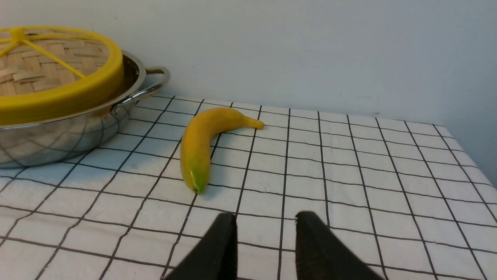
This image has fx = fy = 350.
The banana @ (202, 147) is at a depth of 40.4 centimeters.
Of the surface at (160, 213) and the surface at (307, 95), the one farther from the camera is the surface at (307, 95).
Seen from the camera, of the surface at (7, 218) and the surface at (209, 61) the further one is the surface at (209, 61).
The real-world distance between the surface at (307, 95) and the banana @ (202, 147) is approximately 23.4 centimeters.
The surface at (322, 107) is at a depth of 57.8 centimeters.
